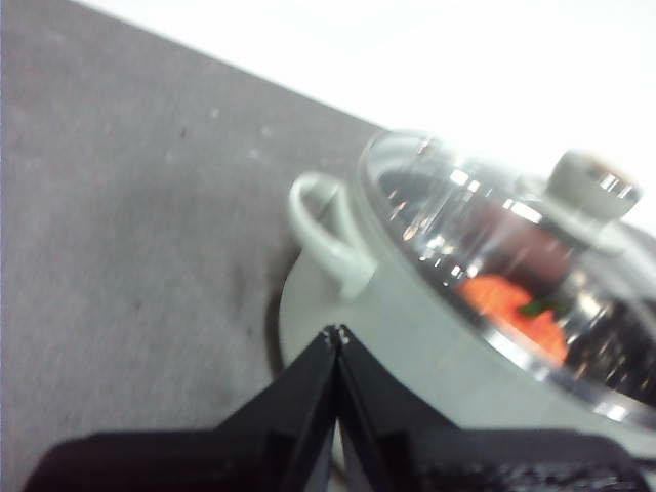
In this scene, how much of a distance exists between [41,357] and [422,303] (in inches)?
7.96

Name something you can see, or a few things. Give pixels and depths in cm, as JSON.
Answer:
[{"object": "orange pumpkin", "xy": [506, 308], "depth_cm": 29.5}, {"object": "steamer", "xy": [411, 328], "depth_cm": 21.2}]

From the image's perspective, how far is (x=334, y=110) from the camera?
77.2 cm

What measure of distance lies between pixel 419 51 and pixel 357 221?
0.605m

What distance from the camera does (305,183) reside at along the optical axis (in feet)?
0.826

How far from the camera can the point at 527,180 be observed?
271 millimetres

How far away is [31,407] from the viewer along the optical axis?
0.228 meters

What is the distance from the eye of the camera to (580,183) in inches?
9.79

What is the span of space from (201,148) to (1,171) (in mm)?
189

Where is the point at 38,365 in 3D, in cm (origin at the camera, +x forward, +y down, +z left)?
(24.5, 6.2, 15.5)

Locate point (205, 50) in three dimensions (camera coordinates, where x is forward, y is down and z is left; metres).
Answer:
(0.705, -0.295, 0.196)

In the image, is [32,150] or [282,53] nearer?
[32,150]

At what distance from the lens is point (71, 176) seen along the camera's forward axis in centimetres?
36.6

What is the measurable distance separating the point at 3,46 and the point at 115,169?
8.54 inches

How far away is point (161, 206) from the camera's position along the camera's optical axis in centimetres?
38.6

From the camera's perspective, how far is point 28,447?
21.5 centimetres

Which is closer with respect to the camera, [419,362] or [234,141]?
[419,362]

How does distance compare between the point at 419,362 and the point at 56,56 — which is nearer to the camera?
the point at 419,362
